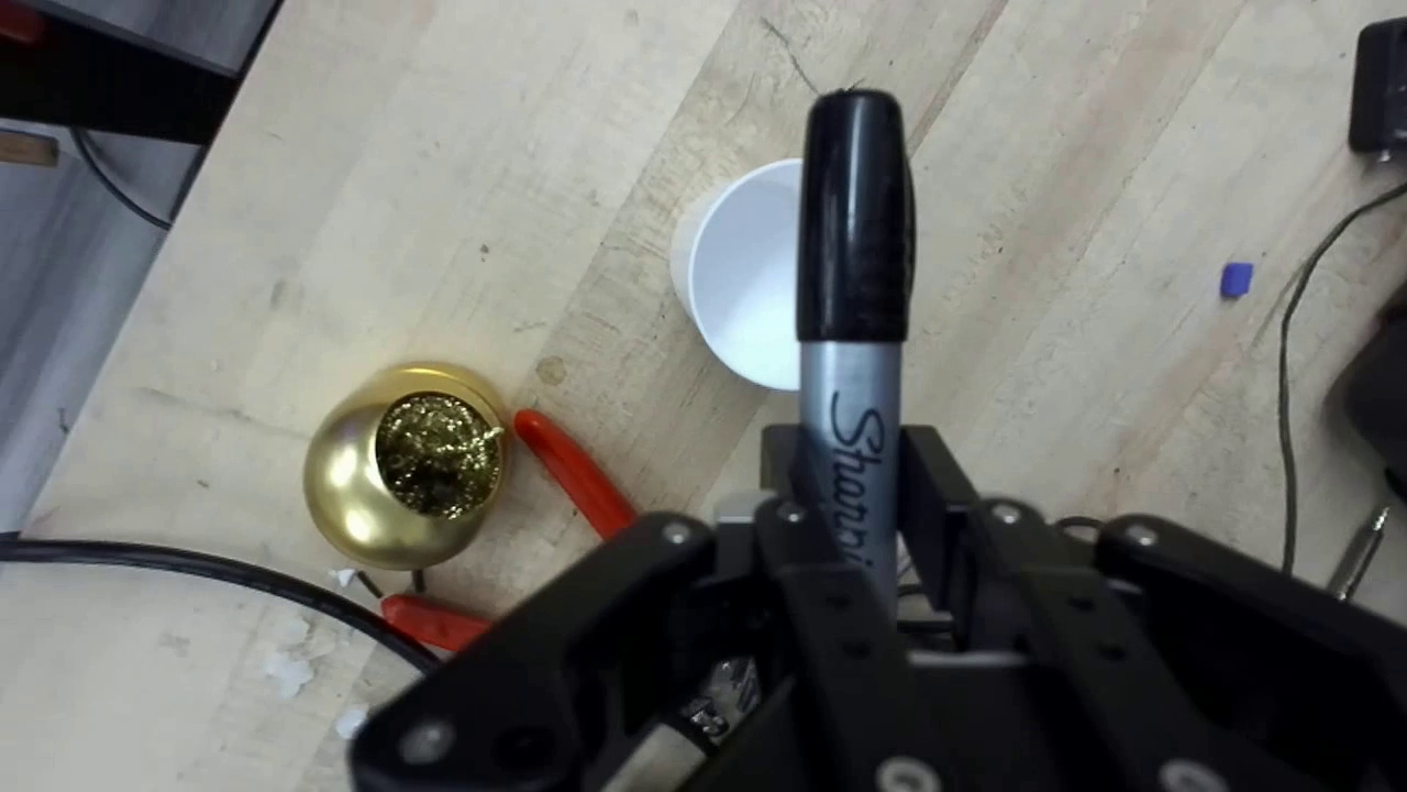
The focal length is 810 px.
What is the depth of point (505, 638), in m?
0.096
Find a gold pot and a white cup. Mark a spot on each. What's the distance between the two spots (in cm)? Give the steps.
Gold pot: at (408, 449), depth ≈ 27.0 cm
White cup: at (734, 234), depth ≈ 24.7 cm
Difference in the image plane ≈ 12.8 cm
Depth difference = 27.0 − 24.7 = 2.3 cm
Total distance = √(difference in the image plane² + depth difference²) = √(12.8² + 2.3²) = 13.0 cm
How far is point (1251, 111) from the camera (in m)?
0.359
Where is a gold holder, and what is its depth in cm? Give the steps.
Pixel: (392, 537)
Edges: (333, 409), (482, 516)
Apparent size = √((482 − 333)² + (516 − 409)²) = 183 px
Actual size ≈ 6.1 cm
Distance from the camera = focal length × actual size / apparent size = 810 × 6.1 / 183 = 27.0 cm
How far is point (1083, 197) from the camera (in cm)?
35.4
